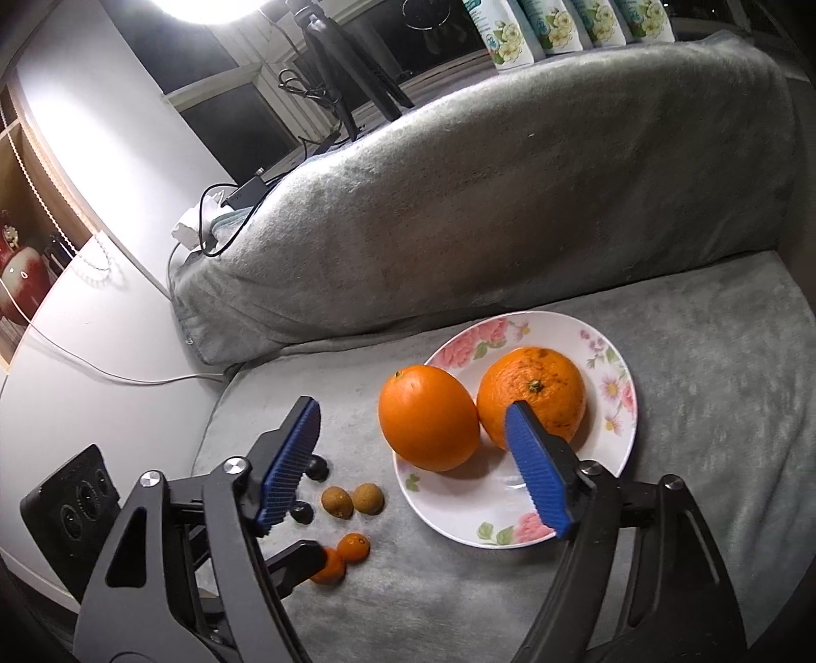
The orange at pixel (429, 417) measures 6.4 centimeters across.
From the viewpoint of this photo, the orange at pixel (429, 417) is 19.0 centimeters away.
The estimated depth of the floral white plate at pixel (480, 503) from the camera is 18.8 centimeters.
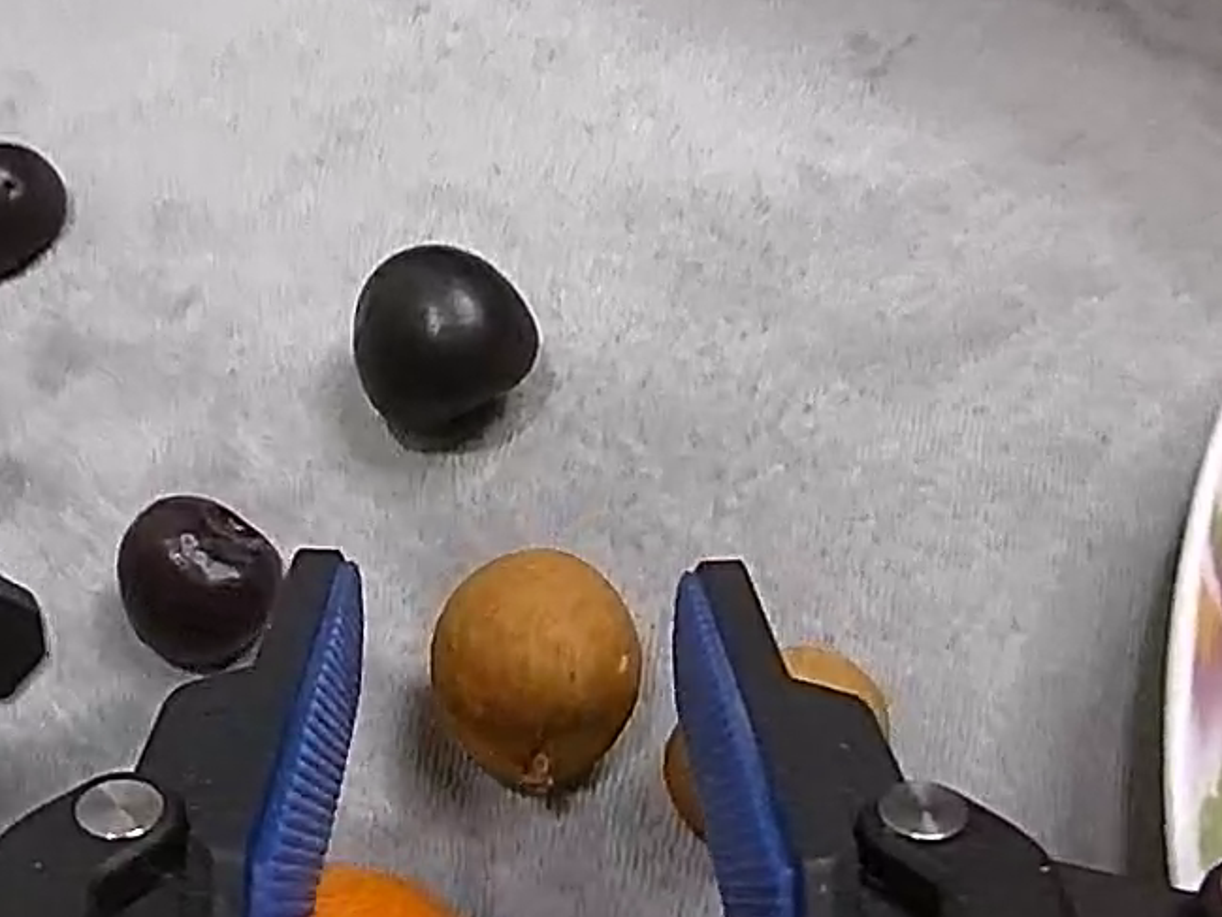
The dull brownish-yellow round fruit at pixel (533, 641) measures 2.7 centimeters across.
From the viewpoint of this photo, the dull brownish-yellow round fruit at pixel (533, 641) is 13.4 centimeters away.
